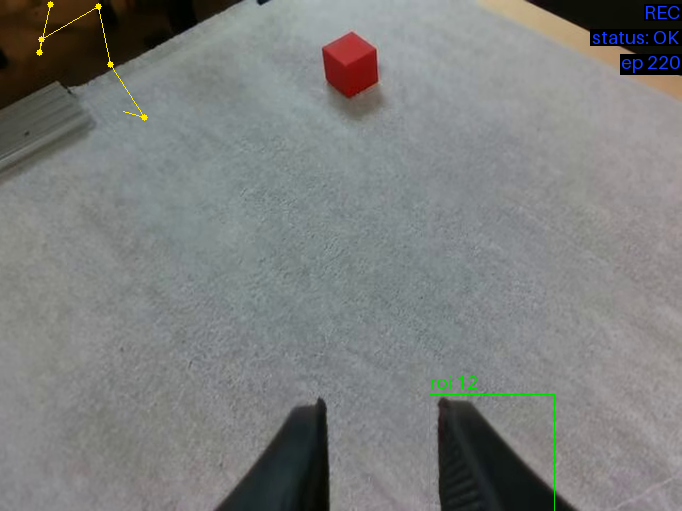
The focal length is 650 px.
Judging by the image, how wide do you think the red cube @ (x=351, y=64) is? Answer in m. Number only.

0.060

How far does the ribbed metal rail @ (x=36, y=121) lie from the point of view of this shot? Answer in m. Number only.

0.653

